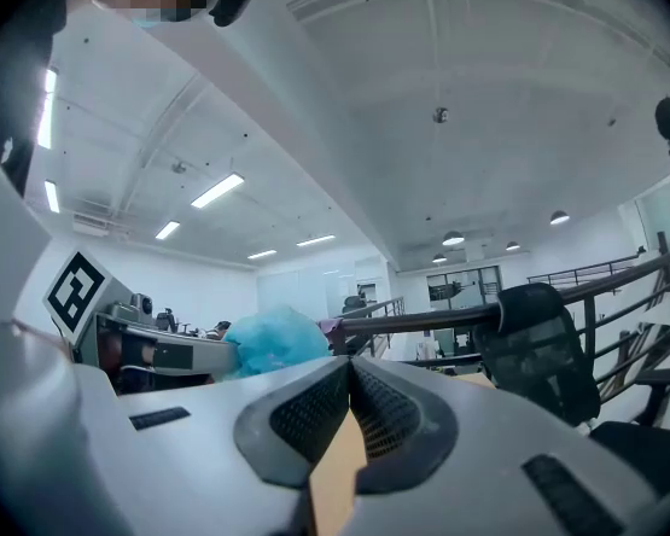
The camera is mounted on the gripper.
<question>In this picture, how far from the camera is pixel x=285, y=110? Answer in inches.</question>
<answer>32.6 in</answer>
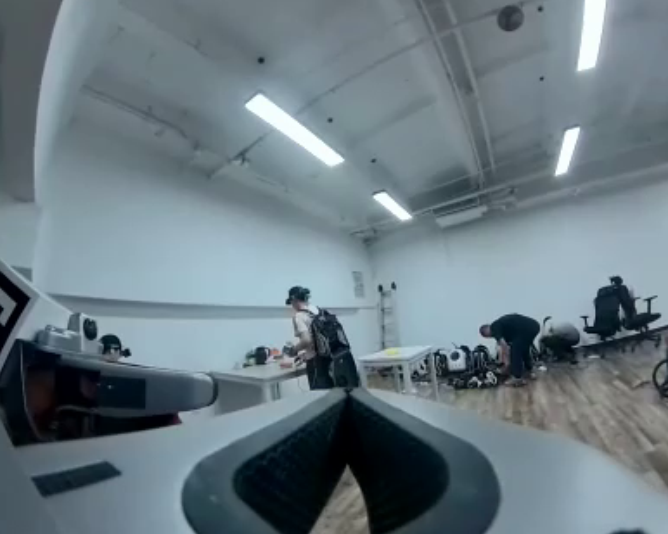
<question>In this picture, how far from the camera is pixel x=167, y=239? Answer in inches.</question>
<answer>101.1 in</answer>
